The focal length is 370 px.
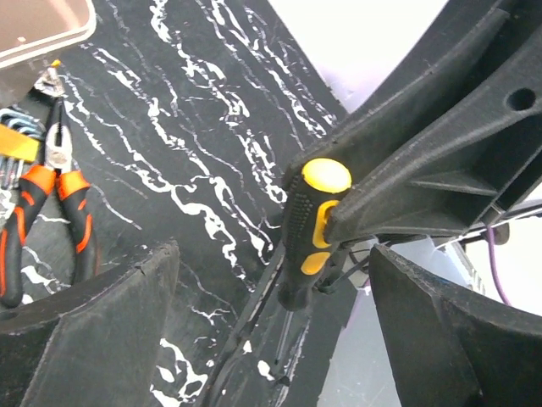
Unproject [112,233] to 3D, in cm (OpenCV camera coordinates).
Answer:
(-13.0, 2.5, 30.1)

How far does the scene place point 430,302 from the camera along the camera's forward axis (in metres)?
0.087

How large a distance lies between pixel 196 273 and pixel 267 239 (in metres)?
0.104

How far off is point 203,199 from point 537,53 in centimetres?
30.3

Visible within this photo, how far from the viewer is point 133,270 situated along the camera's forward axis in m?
0.106

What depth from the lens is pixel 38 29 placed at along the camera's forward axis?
0.769 feet

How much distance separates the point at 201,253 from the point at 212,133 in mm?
139

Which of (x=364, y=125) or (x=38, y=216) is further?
(x=38, y=216)

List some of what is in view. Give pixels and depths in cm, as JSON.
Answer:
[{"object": "worktop", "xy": [180, 111], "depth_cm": 39.0}, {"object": "screwdriver", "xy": [306, 230], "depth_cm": 13.9}]

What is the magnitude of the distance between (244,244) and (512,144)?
29.6 cm

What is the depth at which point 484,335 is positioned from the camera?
0.065 metres

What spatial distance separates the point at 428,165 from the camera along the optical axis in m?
0.134

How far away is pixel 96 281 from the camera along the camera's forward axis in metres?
0.099

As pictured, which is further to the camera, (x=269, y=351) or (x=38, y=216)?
(x=269, y=351)

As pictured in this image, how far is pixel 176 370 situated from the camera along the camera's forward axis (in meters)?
0.303

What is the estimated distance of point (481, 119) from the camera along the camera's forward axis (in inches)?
4.87

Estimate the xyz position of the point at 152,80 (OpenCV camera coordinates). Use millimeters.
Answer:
(-121, -126, 375)

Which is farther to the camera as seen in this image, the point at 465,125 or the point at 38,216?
the point at 38,216
